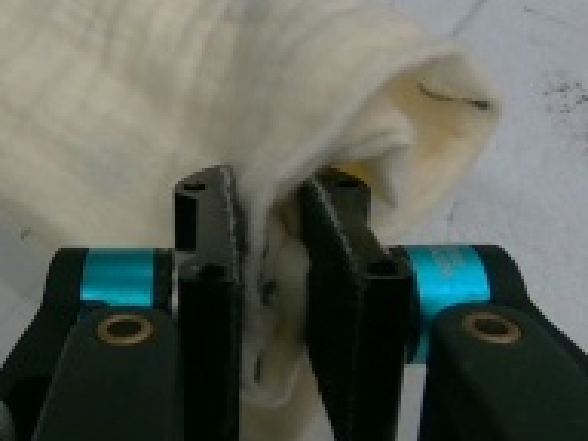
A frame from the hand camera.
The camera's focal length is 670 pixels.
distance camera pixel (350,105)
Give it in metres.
0.100m, roughly.
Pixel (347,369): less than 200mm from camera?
yes
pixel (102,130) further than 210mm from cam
no
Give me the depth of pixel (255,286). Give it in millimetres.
Maybe 98mm.
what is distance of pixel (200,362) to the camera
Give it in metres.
0.076m.
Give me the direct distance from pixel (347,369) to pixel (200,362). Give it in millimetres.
approx 17mm
